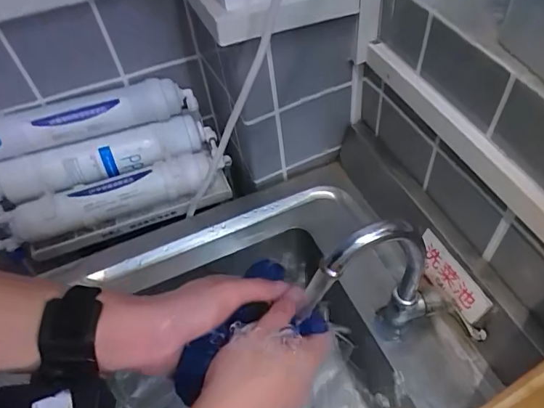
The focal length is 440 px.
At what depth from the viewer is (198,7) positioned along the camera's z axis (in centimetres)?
42.6

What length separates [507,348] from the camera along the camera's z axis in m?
0.400

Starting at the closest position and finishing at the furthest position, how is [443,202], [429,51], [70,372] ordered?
[70,372]
[429,51]
[443,202]

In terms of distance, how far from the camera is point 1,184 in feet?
1.822

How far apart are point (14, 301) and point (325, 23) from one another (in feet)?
1.118

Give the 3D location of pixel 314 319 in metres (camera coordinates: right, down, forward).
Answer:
(0.035, 0.095, 0.356)

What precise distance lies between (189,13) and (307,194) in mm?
281

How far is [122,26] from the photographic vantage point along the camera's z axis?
77.6cm

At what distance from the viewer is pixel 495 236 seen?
39.3 centimetres

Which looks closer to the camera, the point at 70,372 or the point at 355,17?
the point at 70,372

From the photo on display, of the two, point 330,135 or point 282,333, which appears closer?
point 282,333

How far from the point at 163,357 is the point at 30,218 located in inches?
12.00

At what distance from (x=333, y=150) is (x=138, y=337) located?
13.62 inches

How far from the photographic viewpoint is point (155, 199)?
559mm

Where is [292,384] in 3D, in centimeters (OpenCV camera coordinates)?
(1.5, 13.1, 31.8)

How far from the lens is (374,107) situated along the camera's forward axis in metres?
0.508

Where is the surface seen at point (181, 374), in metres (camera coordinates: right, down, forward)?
(-0.070, 0.133, 0.345)

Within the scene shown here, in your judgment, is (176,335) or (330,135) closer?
(176,335)

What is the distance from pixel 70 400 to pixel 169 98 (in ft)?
1.302

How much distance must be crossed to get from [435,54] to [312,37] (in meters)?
0.116

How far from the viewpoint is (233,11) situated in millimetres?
357

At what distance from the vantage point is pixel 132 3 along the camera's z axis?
72.2 cm

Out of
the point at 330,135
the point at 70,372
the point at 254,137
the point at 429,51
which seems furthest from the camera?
the point at 330,135
